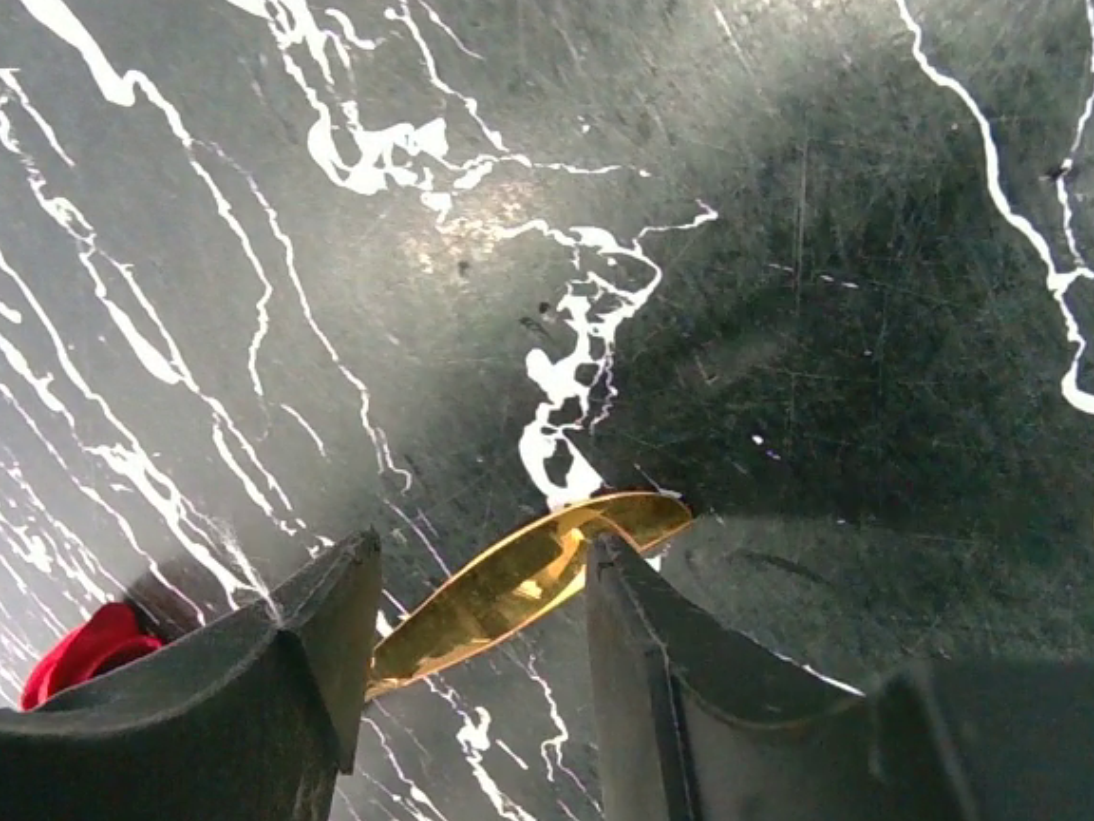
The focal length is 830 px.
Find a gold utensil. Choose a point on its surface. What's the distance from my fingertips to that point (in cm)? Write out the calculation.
Where the fingertips would meet: at (476, 551), depth: about 14.9 cm
Gold utensil: at (521, 578), depth: about 16.6 cm
Ahead = object depth - fingertip depth = 16.6 - 14.9 = 1.7 cm
Right of the fingertips: about 0.8 cm
Down from the fingertips: about 0.8 cm
Straight-line distance = sqrt(ahead^2 + right^2 + down^2) = sqrt(1.7^2 + 0.8^2 + 0.8^2) = 2.0 cm
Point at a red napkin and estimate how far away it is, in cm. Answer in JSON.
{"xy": [107, 643], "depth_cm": 32.7}
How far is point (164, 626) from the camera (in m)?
0.313
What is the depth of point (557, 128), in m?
0.125
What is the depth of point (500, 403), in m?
0.161
